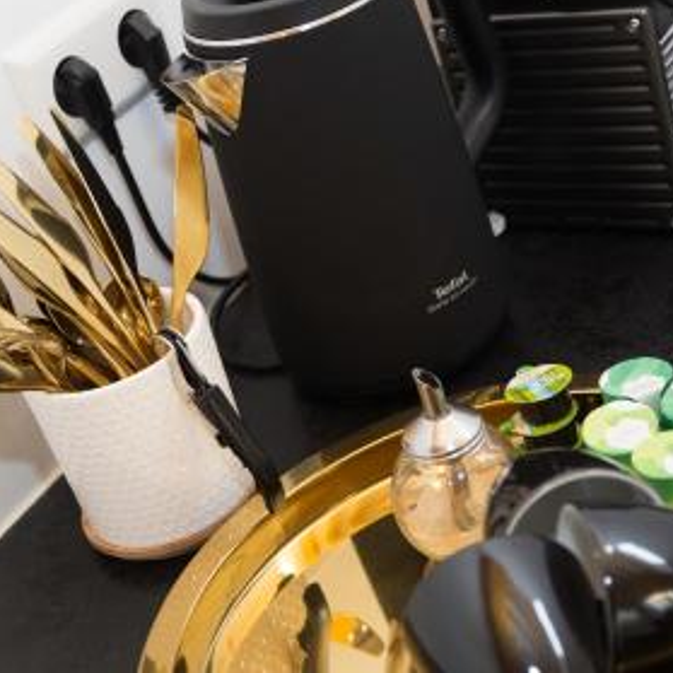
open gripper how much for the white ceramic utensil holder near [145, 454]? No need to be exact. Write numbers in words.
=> ninety-two millimetres
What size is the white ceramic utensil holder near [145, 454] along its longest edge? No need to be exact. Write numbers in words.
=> one hundred forty millimetres
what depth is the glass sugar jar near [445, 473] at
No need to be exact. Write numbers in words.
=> one thousand twenty-seven millimetres
